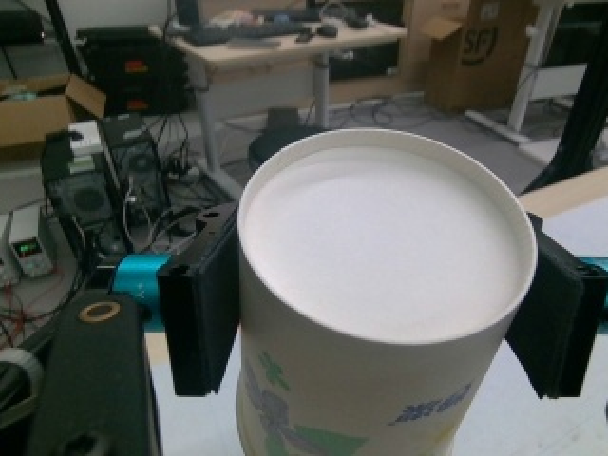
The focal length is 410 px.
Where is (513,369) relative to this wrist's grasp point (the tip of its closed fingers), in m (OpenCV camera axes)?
(0.167, 0.116, 0.236)

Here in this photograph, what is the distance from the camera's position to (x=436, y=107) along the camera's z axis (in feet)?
8.603

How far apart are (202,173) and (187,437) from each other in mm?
1669

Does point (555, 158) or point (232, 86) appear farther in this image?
point (232, 86)

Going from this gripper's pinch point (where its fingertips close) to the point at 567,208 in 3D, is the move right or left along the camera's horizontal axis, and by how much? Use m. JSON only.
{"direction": "right", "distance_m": 0.364}

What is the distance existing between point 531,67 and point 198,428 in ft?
7.521

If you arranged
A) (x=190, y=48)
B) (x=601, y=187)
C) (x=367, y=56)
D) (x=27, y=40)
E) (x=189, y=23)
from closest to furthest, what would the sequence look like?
(x=601, y=187)
(x=190, y=48)
(x=189, y=23)
(x=27, y=40)
(x=367, y=56)

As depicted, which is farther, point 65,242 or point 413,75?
point 413,75

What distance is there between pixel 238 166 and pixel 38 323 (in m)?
1.085

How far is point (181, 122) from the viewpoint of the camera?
2463 millimetres

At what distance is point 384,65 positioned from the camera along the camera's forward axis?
9.003ft

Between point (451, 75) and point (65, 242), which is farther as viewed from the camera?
point (451, 75)

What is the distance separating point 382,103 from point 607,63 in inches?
64.36

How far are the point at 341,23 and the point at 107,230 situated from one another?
113.9 centimetres

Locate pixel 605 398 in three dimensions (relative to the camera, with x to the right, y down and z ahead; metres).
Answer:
(0.248, 0.140, 0.323)

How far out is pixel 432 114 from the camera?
2.556m

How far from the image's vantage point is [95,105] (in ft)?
7.126

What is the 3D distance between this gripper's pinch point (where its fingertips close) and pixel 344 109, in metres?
2.648

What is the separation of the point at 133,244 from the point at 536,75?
1.995 metres

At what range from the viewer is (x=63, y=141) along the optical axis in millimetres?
1405

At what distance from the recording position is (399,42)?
2662mm

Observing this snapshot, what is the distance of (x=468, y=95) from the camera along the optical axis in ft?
8.166

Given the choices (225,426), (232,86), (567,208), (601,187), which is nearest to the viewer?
(225,426)

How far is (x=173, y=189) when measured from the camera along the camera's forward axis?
1.828 meters

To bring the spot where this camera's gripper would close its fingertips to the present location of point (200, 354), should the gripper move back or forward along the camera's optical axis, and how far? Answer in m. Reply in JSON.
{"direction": "back", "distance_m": 0.033}

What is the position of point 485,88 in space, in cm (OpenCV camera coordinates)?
(112.7, -86.7, 249.1)

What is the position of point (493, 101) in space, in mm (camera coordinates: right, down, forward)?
(1208, -807, 2559)
